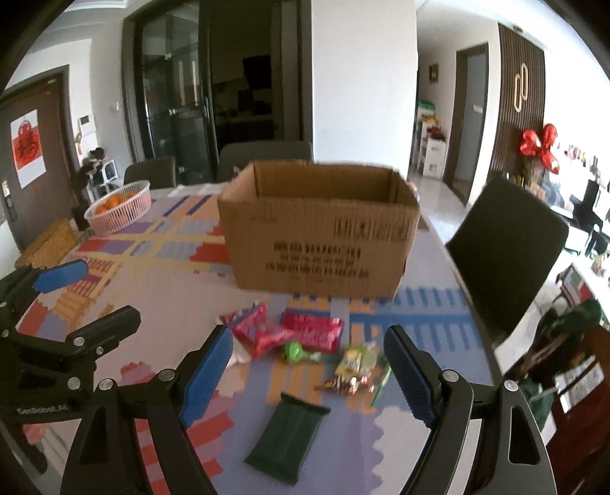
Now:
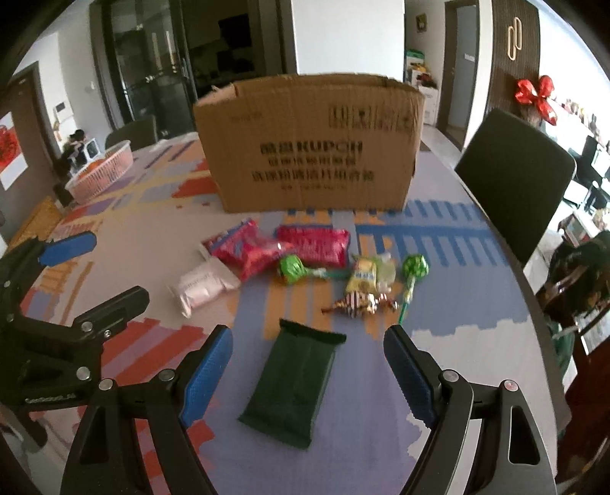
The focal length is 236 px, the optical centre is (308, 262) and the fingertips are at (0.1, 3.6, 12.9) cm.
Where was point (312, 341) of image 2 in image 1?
[305, 410]
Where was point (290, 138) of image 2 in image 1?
[300, 241]
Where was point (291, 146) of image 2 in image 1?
[300, 247]
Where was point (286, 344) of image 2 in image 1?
[284, 410]
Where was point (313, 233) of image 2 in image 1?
[313, 322]
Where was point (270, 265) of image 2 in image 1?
[277, 349]
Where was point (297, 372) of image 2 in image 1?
[291, 431]
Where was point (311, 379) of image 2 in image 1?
[301, 437]
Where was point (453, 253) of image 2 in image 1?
[431, 340]
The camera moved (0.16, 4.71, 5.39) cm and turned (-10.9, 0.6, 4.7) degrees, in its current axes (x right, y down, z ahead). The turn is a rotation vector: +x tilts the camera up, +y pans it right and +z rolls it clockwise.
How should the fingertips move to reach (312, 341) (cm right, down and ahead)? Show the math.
Same point in image 1: (305, 410)
Lens distortion: too large to triangulate
Depth by eye ~ 16.7 cm
Right of the camera ~ 0.3 cm
Down from the camera ~ 5.8 cm
From the fingertips = (right, down, depth) - fingertips = (0.3, 5.8, 16.7) - (0.1, 3.6, 12.9) = (0.2, 2.2, 3.8) cm
Is that point where the fingertips would close? no
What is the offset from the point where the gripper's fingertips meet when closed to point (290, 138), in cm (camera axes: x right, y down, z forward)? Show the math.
Same point in image 1: (300, 241)
Lens distortion: too large to triangulate
Depth by eye ~ 20.6 cm
Right of the camera ~ -1.8 cm
Down from the camera ~ -12.0 cm
From the fingertips = (right, down, depth) - fingertips = (-1.8, -12.0, 20.6) - (0.1, 3.6, 12.9) = (-1.9, -15.6, 7.7) cm
Is that point where the fingertips would close? no
